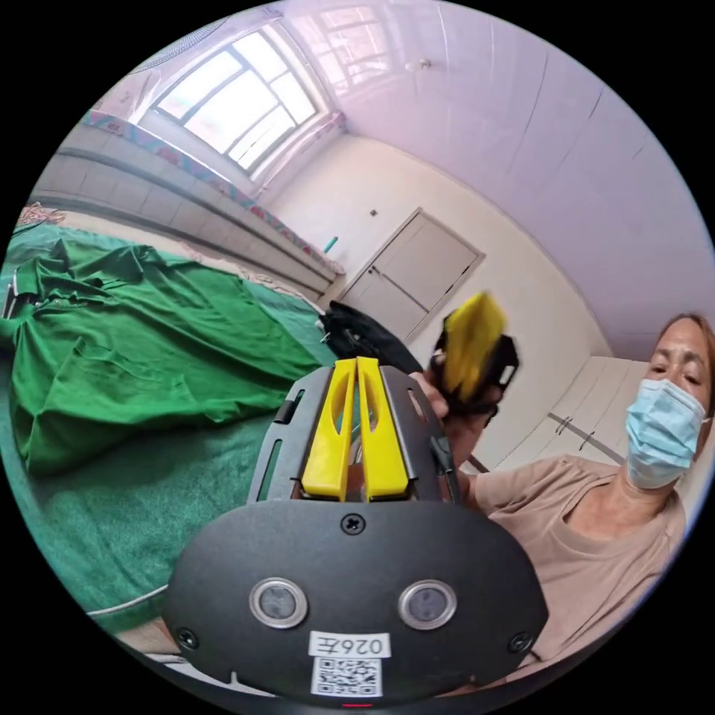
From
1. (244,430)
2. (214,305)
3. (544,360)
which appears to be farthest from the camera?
(544,360)

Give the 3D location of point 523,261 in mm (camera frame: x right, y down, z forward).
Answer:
(2962, -1856, 2847)

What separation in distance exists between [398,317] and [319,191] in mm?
3336

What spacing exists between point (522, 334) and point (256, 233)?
423.5cm

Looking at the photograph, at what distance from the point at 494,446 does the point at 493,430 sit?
13.78 inches

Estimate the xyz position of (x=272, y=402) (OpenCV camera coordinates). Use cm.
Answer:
(-23.3, 10.2, 52.3)

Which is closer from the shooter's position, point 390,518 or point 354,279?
point 390,518

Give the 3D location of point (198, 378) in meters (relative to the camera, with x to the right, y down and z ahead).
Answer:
(-0.360, 0.032, 0.386)

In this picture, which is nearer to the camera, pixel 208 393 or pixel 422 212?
pixel 208 393

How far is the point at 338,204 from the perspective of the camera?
3.57 m

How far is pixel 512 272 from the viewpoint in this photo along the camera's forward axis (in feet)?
9.65

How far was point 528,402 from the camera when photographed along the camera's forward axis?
307.0 cm

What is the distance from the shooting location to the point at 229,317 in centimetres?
66.0

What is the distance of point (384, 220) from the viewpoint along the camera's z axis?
11.245ft

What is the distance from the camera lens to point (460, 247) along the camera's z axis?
316.2 centimetres

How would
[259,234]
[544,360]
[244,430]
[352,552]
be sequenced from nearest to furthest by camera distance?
[352,552] < [244,430] < [259,234] < [544,360]

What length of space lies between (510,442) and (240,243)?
202.40 inches

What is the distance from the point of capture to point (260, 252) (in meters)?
2.08

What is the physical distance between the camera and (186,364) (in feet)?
1.25

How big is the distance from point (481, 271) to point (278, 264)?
3.28m

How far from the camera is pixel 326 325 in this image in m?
1.26

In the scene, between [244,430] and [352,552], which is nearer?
[352,552]

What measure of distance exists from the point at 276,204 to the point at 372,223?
2.48m
